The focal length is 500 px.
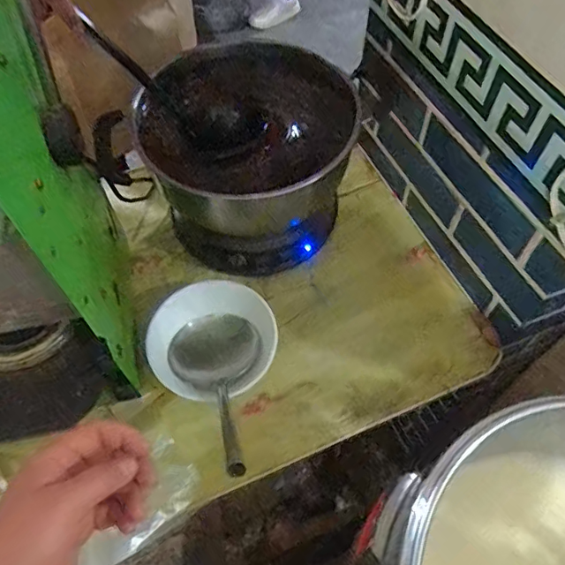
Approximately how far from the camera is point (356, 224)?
0.792m

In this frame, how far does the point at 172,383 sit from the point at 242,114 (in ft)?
1.096

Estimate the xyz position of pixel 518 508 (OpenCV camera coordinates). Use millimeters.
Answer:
(283, 271, 600)

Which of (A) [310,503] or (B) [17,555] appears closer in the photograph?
(B) [17,555]

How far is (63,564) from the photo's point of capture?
31.9cm

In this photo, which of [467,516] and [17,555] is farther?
[467,516]

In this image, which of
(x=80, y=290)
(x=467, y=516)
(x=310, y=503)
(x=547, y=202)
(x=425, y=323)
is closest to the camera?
(x=80, y=290)

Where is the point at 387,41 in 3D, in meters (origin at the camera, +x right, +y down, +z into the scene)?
(0.147, -0.335, 0.698)

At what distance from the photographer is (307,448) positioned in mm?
608

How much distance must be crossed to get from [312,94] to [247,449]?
1.548 ft

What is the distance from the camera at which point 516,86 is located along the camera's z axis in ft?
1.676

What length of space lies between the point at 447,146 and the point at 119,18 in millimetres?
580

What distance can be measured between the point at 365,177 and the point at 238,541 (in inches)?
35.41

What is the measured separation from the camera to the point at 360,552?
81.0 centimetres

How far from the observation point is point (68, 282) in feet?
1.406

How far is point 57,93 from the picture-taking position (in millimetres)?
451

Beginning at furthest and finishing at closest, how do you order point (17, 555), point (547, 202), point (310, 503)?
1. point (310, 503)
2. point (547, 202)
3. point (17, 555)

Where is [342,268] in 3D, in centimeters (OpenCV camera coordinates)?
(9.1, -2.1, 75.1)

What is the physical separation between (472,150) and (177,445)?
20.03 inches

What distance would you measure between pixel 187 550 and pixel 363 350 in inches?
31.95

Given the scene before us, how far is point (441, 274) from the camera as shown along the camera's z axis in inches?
29.05

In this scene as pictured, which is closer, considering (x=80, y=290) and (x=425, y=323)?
(x=80, y=290)

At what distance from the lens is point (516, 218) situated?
57.9cm
